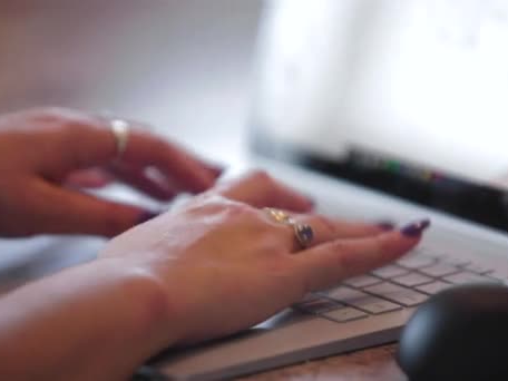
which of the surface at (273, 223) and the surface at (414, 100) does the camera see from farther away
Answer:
The surface at (414, 100).
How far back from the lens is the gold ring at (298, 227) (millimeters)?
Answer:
603 millimeters.
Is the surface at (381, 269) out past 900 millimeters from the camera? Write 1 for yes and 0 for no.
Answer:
0
